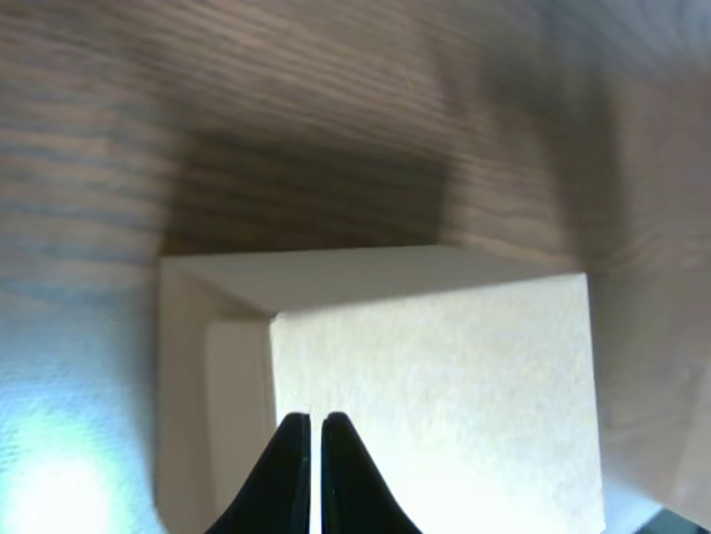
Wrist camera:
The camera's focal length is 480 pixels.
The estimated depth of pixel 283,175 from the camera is 24 cm.
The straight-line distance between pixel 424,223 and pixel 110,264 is 20 cm.
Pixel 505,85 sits 35 cm from the camera.
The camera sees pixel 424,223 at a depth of 33 cm.
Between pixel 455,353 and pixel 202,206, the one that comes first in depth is pixel 455,353.
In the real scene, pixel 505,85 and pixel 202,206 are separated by 24 cm, point to point.
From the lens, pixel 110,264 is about 20 cm away.
